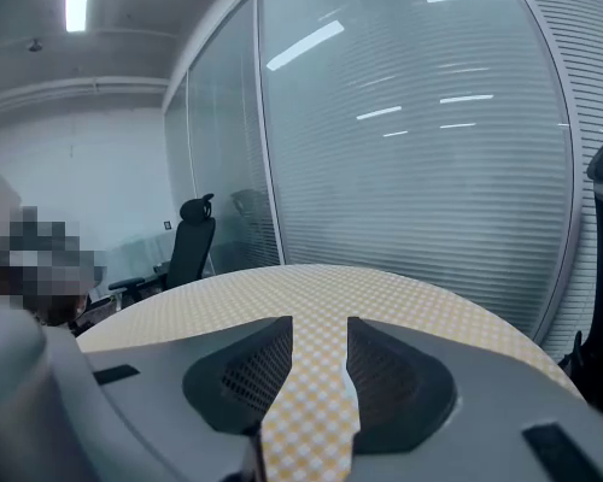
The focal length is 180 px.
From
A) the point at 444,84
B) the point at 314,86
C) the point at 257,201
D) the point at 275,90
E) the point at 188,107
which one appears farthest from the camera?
the point at 188,107

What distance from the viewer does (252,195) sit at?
3.141ft

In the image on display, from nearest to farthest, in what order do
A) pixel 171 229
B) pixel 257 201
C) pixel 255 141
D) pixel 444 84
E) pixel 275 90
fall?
pixel 444 84 < pixel 275 90 < pixel 255 141 < pixel 257 201 < pixel 171 229

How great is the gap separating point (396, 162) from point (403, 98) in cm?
19.0

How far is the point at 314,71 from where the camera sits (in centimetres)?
51.6

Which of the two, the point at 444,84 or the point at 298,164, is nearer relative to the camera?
the point at 444,84

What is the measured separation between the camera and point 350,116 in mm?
499

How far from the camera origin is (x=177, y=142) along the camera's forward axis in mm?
1614

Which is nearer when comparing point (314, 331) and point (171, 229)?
point (314, 331)

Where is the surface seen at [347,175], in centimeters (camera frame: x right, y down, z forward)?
(15.4, -22.1, 57.3)

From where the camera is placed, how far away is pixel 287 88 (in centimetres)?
61.5

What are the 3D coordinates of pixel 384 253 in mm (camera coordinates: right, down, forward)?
(274, 45, 569)

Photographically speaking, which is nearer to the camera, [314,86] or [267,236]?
[314,86]

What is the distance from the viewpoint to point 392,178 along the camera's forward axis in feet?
1.58

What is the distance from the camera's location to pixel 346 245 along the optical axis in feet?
2.17

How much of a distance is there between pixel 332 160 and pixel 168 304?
0.69 meters

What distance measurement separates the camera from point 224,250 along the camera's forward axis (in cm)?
140.4

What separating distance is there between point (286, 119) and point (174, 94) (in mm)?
1987

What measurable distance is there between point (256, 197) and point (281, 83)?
0.56m

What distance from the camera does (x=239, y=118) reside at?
33.86 inches

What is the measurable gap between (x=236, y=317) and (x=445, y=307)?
443mm

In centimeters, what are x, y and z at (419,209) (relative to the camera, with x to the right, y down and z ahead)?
(33.7, -9.0, 45.5)

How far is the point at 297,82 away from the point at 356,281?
763 millimetres
